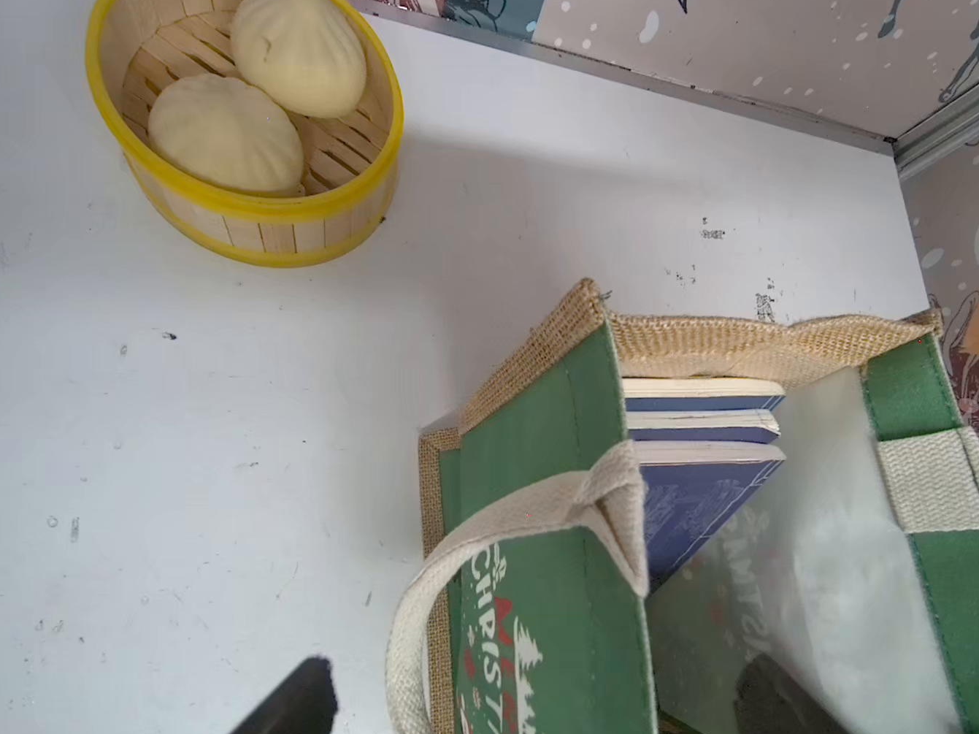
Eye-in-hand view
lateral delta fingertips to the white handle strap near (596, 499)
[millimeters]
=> 17 mm to the right
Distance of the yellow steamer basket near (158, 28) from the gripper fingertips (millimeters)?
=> 409 mm
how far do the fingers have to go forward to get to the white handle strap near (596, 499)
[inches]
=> 1.8 in
